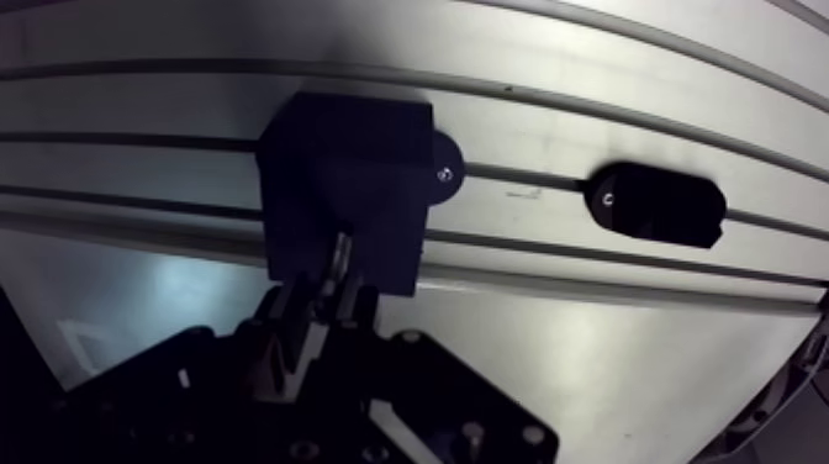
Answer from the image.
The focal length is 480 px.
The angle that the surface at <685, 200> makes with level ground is 53 deg.
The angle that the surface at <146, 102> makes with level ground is 0 deg.
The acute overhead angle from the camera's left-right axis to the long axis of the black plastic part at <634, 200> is 2 deg.
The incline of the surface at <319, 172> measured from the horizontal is 2 deg.
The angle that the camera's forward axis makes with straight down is 34 deg.
